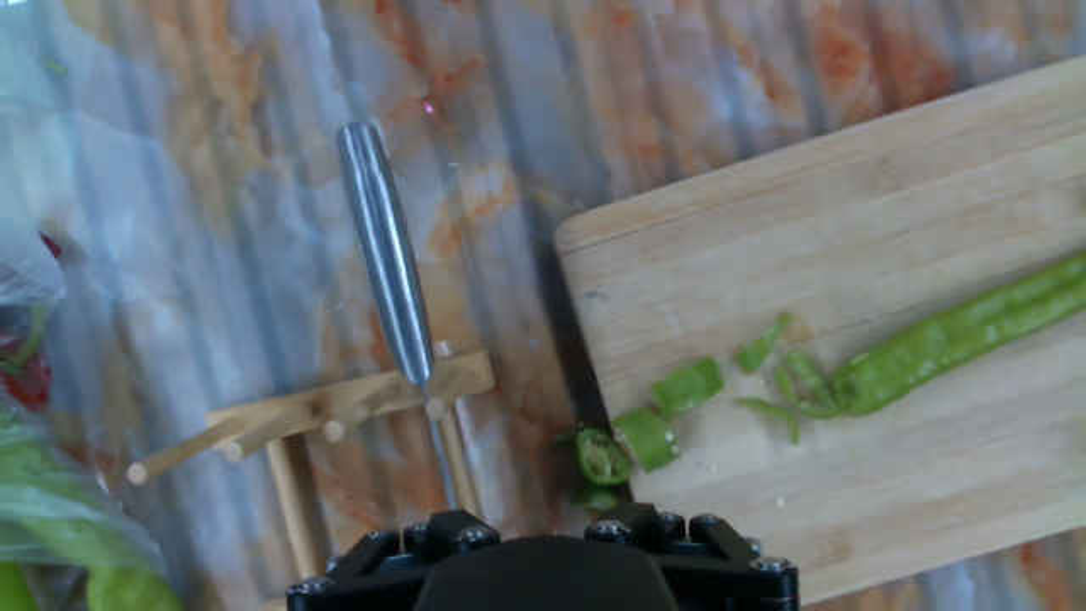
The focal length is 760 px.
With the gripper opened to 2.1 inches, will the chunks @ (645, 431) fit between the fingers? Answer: yes
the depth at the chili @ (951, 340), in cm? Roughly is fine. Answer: approximately 38 centimeters
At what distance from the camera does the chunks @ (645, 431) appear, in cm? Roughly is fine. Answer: approximately 40 centimeters
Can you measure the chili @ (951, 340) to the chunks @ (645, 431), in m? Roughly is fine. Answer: approximately 0.16 meters
